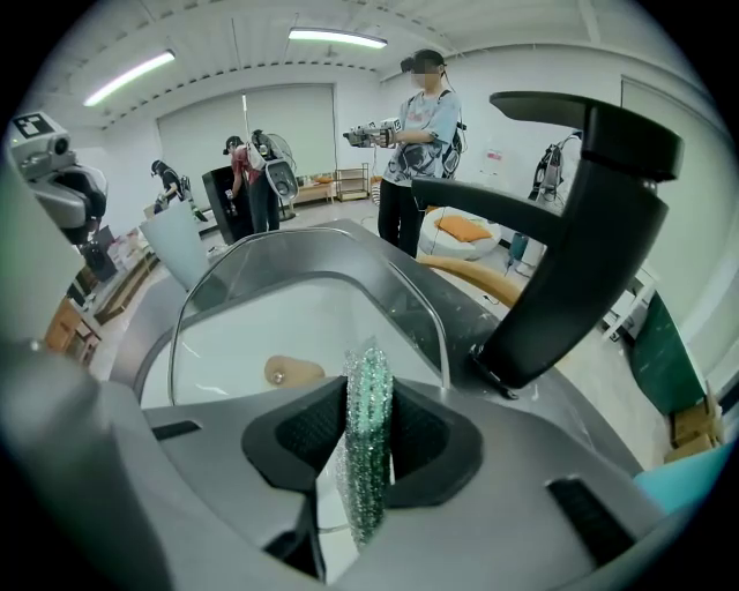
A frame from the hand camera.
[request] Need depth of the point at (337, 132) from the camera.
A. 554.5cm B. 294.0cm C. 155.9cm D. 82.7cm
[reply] B. 294.0cm
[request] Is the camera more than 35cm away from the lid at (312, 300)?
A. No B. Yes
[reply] A. No
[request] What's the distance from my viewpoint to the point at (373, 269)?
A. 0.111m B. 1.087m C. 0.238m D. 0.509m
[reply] C. 0.238m
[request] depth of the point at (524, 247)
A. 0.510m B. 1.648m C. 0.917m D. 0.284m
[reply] B. 1.648m
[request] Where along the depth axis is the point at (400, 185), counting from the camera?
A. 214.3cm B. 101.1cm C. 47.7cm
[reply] B. 101.1cm
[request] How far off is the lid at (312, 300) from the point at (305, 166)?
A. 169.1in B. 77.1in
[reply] A. 169.1in
